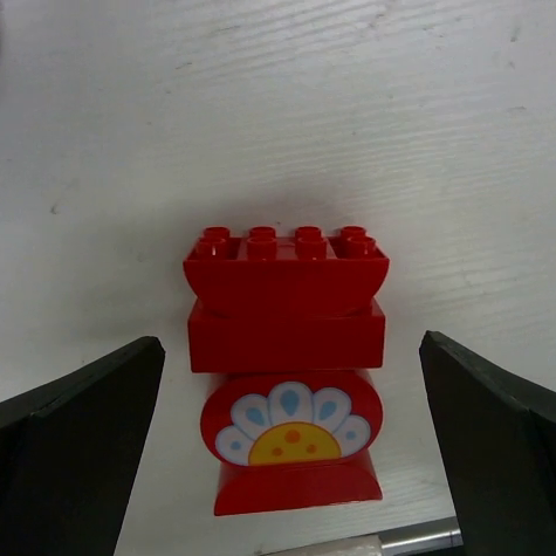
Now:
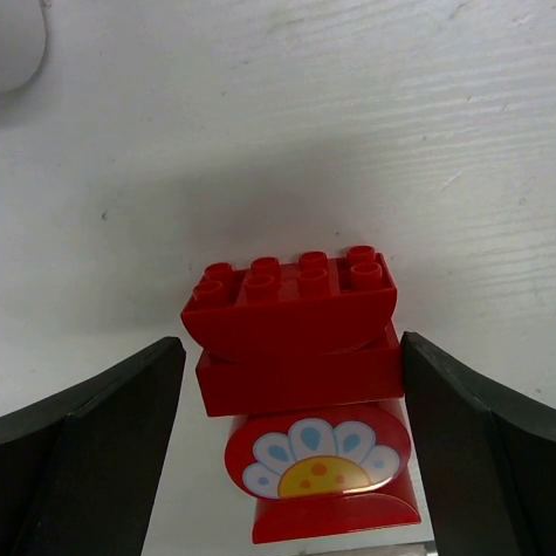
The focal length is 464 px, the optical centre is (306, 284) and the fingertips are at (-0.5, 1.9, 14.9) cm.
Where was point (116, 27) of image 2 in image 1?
[65, 30]
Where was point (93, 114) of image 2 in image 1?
[42, 112]
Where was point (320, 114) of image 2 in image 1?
[259, 111]
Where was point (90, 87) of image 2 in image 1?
[40, 86]
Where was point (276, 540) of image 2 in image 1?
[239, 512]
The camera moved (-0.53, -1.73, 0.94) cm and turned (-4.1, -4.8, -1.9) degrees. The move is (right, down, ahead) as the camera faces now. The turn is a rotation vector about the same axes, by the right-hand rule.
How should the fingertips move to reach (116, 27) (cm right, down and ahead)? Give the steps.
Same point in image 1: (65, 30)
Lens distortion: small
With the camera's turn undone = (65, 30) rotated by (4.1, 4.8, 1.9) degrees = (112, -11)
Disparity in y = -11 - 27 = -38 px
Pixels from centre = -11 - 284 = -295 px
Depth = (focal length × move down - pixels from centre × move ahead) / disparity = (464 × (-1.73) - (-295) × 0.94) / (-38) = (-802.72 - (-277.3)) / (-38) = -525.42 / (-38) = 13.8 cm
Right of the camera = (x - centre x) × depth / focal length = (116 - 306) × 13.8 / 464 = -5.7 cm
Down from the camera = (y - centre y) × depth / focal length = (27 - 284) × 13.8 / 464 = -7.6 cm
Offset = (right, down, depth) - fingertips = (-5.7, -7.6, 13.8) - (-0.5, 1.9, 14.9) = (-5.2, -9.5, -1.1) cm
Between the fingers? no
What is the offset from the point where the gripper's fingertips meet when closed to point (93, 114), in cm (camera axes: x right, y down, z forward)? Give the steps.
Same point in image 1: (42, 112)
Lens distortion: small
With the camera's turn undone = (42, 112) rotated by (4.1, 4.8, 1.9) degrees = (91, 73)
Disparity in y = 73 - 114 = -41 px
Pixels from centre = 73 - 284 = -211 px
Depth = (focal length × move down - pixels from centre × move ahead) / disparity = (464 × (-1.73) - (-211) × 0.94) / (-41) = (-802.72 - (-198.34)) / (-41) = -604.38 / (-41) = 14.7 cm
Right of the camera = (x - centre x) × depth / focal length = (93 - 306) × 14.7 / 464 = -6.7 cm
Down from the camera = (y - centre y) × depth / focal length = (114 - 284) × 14.7 / 464 = -5.4 cm
Offset = (right, down, depth) - fingertips = (-6.7, -5.4, 14.7) - (-0.5, 1.9, 14.9) = (-6.2, -7.3, -0.2) cm
Between the fingers? no
